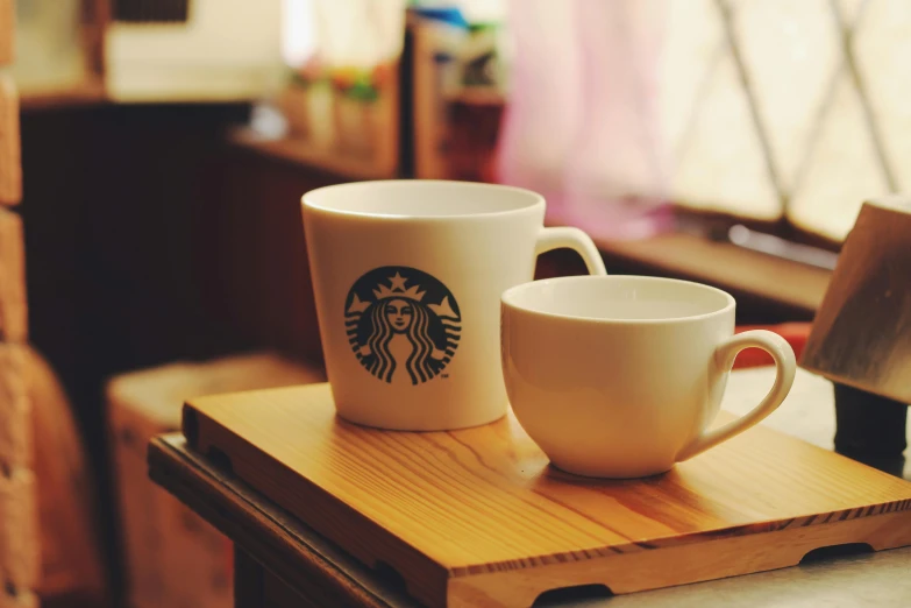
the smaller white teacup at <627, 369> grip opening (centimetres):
7.4
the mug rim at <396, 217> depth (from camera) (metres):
0.688
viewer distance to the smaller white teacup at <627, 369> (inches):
25.2
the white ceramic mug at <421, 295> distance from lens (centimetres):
69.6
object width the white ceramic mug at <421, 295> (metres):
0.106
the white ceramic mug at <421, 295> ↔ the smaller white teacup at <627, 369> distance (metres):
0.099
